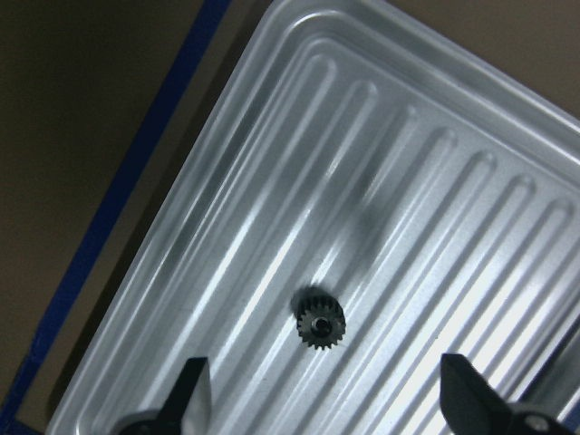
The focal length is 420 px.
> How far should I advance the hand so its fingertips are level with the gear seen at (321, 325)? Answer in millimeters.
Estimated 33 mm.
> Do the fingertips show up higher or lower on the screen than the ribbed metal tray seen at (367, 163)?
The fingertips are lower in the camera image.
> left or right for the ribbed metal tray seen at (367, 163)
I'd say right.
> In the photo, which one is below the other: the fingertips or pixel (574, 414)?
In the photo, pixel (574, 414) is below the fingertips.
